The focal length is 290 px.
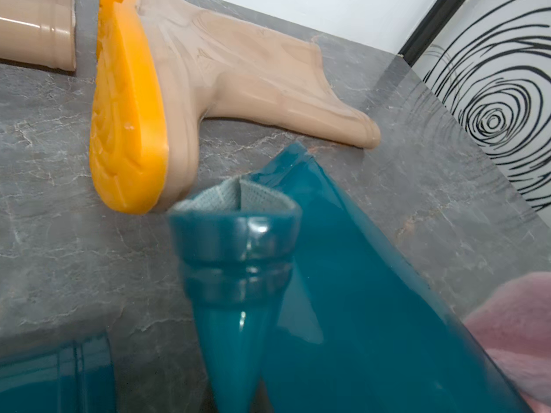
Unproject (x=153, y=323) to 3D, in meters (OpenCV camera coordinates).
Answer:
(-0.064, 0.057, 0.148)

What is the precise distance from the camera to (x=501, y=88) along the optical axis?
527 mm

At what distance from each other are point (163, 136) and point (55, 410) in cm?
10.2

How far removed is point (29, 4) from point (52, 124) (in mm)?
77

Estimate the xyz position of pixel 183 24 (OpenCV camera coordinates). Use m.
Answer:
(-0.080, -0.147, 0.239)

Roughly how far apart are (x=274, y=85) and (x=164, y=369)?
229 mm

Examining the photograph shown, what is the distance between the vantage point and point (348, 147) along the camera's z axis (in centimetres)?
32.8

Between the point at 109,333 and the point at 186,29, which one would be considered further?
the point at 186,29

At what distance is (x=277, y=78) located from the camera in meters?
0.299

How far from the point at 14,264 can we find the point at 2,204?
3.6 centimetres

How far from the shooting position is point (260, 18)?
1.442 feet

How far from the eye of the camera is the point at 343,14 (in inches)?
21.40

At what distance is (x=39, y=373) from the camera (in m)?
0.097

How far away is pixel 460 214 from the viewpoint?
34.9 cm

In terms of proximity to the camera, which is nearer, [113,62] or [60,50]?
[113,62]

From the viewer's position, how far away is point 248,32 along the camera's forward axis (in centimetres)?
30.9

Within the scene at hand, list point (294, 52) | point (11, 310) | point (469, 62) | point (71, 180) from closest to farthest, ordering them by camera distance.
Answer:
point (11, 310) < point (71, 180) < point (294, 52) < point (469, 62)

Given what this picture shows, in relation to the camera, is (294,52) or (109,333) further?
(294,52)

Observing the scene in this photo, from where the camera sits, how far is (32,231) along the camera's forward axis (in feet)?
0.468

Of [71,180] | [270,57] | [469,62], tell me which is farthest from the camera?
[469,62]

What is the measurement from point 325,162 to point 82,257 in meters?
0.222

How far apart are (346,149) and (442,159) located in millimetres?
161

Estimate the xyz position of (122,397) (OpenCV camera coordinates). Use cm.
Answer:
(-6.9, 8.0, 12.6)
